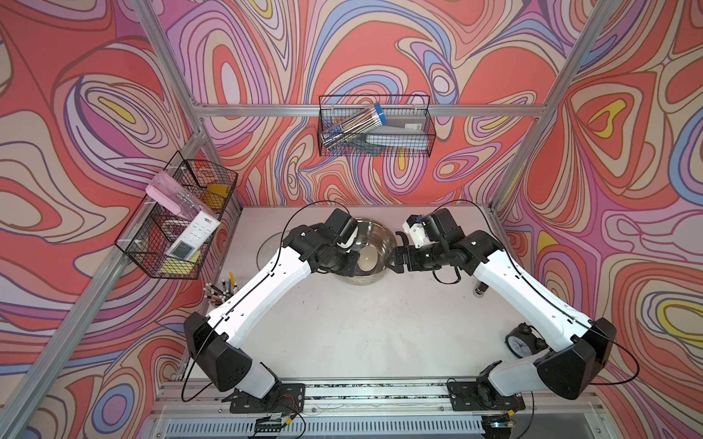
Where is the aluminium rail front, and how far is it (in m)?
(413, 410), 0.741 m
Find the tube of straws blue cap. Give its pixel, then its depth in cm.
(373, 117), 78.8 cm
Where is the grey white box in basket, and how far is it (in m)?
(407, 131), 0.900 m
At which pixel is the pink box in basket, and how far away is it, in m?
(167, 189), 0.685 m
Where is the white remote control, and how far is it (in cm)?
(199, 229), 69.3 cm
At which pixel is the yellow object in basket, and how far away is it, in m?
(214, 194), 0.792 m
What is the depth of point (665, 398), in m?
0.58
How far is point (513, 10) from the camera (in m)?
0.73
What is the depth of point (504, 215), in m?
1.20
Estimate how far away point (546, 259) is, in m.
0.93
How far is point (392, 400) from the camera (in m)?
0.76
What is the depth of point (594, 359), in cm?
39.7
